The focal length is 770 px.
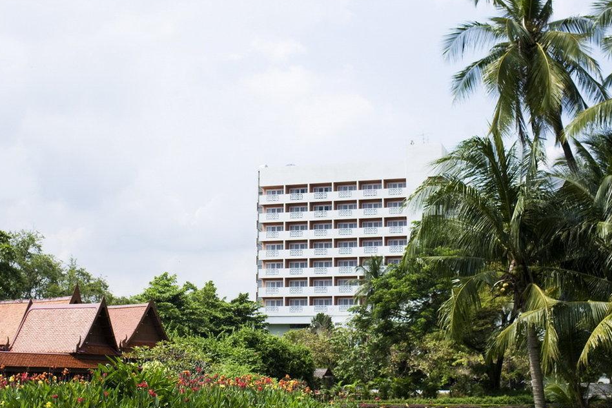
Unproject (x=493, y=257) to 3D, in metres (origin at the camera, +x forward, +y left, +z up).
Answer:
(18.50, -4.35, -1.27)

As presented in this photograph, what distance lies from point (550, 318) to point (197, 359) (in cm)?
1200

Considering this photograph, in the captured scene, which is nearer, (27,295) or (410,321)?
(410,321)

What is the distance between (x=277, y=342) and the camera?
3593 cm

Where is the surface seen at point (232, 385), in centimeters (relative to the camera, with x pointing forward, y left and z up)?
(1606, 156, -382)

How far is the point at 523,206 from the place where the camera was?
17.2 meters

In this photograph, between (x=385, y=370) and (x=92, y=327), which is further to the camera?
(x=385, y=370)

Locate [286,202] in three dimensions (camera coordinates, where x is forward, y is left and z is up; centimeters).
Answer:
(7615, 193, 14)

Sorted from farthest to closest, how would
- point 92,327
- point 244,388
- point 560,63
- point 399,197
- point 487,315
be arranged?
point 399,197 > point 487,315 > point 92,327 > point 560,63 > point 244,388

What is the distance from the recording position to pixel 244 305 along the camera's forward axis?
40.7 metres

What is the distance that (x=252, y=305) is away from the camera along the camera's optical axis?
135 ft

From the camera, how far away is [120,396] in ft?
41.9

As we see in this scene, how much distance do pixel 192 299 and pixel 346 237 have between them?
117 ft

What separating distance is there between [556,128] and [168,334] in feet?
54.4

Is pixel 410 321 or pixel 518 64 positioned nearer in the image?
pixel 518 64

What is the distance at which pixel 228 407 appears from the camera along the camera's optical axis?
13821 mm

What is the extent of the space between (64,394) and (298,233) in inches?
2511

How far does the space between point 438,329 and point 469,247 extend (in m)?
22.4

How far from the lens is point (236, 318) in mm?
39980

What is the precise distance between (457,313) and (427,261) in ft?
5.04

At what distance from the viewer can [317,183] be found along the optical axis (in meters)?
75.4

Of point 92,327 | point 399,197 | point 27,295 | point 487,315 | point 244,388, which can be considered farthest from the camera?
point 399,197

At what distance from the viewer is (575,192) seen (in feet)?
56.6
